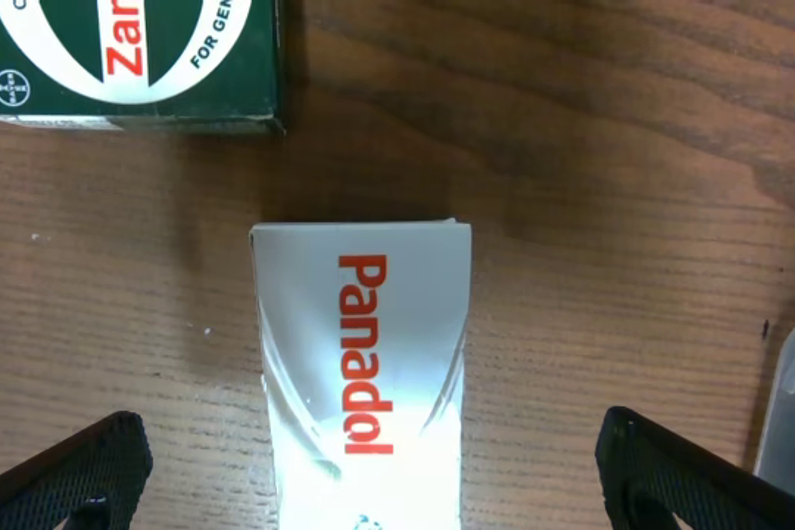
Which direction, left or right, aligns the end effector with the green box at pixel (100, 64)? Format: JSON
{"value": "left"}
In the gripper's own frame, what's the up/down move from the current aim to the green box at pixel (100, 64)? Use meters. Format: JSON Count down as positive.
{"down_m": -0.07}
If we only count the gripper's forward direction, how far is the green box at pixel (100, 64) from the fingertips? Use meters. Format: JSON
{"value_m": 0.04}
